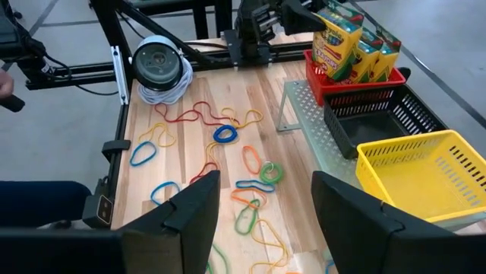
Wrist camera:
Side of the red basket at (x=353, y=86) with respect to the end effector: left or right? For the red basket at (x=353, y=86), it's right.
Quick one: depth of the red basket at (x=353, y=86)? It's about 15.9 inches away.
